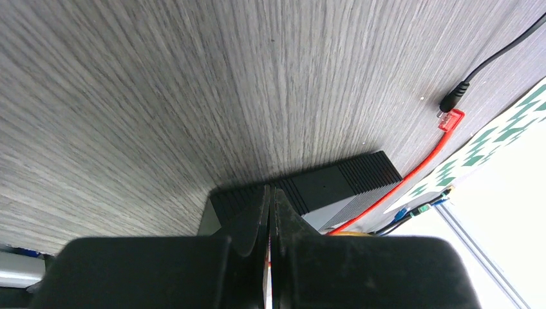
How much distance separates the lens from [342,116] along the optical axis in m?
0.147

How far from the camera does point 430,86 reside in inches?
6.57

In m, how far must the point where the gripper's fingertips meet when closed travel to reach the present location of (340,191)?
0.054

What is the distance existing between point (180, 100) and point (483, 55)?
0.181 m

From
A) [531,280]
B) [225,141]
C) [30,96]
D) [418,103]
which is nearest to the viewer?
[30,96]

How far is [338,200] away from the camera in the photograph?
174 millimetres

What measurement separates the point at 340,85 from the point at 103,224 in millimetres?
122

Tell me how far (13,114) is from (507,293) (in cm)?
118.5

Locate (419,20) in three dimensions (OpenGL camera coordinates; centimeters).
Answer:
(5.9, 5.4, -11.1)

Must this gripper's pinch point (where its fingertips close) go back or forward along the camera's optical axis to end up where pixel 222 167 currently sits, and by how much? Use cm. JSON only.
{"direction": "back", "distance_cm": 1.8}

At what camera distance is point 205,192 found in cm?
14.3

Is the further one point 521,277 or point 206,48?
point 521,277

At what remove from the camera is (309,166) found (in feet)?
0.586

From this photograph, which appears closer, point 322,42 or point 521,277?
point 322,42

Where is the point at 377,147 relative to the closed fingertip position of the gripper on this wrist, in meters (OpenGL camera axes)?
(0.082, 0.024, -0.061)

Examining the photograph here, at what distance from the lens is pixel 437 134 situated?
264 mm

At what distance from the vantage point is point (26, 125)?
71 mm

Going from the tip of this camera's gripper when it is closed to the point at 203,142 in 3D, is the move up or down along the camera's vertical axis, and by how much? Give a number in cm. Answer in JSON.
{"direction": "up", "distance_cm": 2.3}

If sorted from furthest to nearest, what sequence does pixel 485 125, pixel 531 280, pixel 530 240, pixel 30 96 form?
pixel 531 280 → pixel 530 240 → pixel 485 125 → pixel 30 96

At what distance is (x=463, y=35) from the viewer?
0.136 m

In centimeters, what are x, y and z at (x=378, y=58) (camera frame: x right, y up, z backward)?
(4.5, 4.1, -11.9)

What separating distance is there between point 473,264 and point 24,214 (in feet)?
3.768

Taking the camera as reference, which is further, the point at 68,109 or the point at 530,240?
the point at 530,240

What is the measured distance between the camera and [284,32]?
0.279 ft

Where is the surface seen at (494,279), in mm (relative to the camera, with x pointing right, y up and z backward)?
(699, -394, -869)

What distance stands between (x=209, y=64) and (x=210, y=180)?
6.7 cm

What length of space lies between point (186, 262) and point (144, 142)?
0.074 meters
